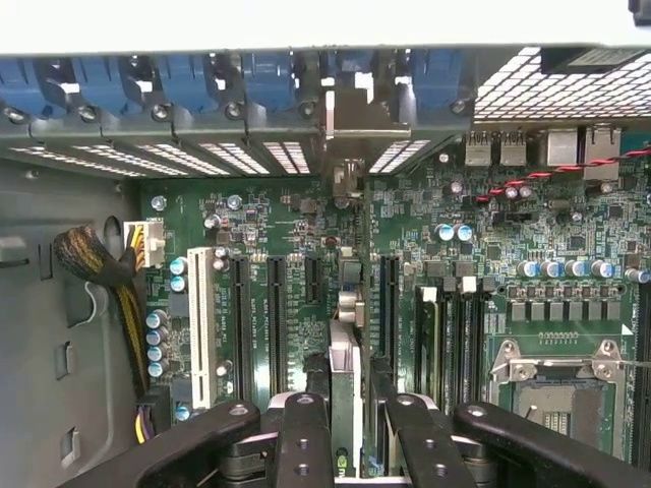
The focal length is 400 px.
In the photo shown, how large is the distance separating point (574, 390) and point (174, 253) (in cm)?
23.7

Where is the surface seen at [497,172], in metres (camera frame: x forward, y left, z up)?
(0.217, -0.094, 0.042)

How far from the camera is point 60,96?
105 millimetres

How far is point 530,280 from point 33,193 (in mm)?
239

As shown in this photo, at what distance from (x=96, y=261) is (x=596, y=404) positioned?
0.871 feet

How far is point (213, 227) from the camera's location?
0.218m

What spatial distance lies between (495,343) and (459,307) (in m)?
0.030

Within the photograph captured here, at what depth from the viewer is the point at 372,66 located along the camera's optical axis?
4.13 inches

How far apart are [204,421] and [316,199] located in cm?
14.3

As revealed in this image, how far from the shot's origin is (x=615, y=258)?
220 mm

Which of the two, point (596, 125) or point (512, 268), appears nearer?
point (596, 125)

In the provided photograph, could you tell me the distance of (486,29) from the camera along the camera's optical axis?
68mm

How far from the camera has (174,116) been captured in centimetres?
11.0

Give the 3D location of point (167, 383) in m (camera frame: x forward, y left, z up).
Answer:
(0.227, 0.089, -0.077)

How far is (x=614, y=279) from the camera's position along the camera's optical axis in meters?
0.221

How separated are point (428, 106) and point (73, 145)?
0.107 meters

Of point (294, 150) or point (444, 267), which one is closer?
point (294, 150)

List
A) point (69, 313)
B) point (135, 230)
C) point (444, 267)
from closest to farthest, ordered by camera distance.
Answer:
point (69, 313) → point (135, 230) → point (444, 267)

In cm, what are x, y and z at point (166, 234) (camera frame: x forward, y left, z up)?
(22.2, 8.8, 0.8)

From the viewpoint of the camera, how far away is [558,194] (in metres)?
0.218

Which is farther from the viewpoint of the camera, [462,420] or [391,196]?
[391,196]

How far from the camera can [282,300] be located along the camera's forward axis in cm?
22.2

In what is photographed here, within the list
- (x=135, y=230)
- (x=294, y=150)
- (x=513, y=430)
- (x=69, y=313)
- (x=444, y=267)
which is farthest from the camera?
(x=444, y=267)
